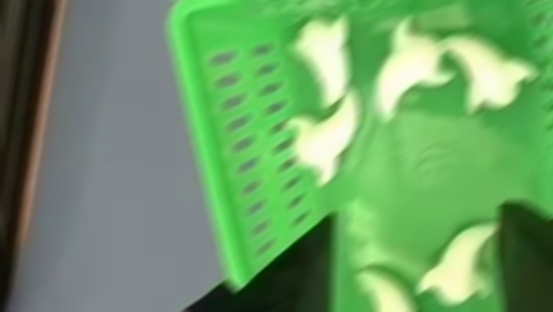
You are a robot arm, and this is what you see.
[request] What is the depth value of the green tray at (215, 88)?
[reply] 7.7 in, roughly.
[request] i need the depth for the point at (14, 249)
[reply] It's about 12.1 in away.
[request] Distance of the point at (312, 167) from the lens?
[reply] About 9.1 in.
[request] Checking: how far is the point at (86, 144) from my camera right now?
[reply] It's about 11.1 in away.
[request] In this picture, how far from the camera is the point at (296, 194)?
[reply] The camera is 9.0 in from the point at (296, 194).
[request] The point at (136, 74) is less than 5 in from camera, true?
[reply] No
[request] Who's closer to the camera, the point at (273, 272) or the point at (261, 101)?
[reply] Looks like the point at (273, 272).
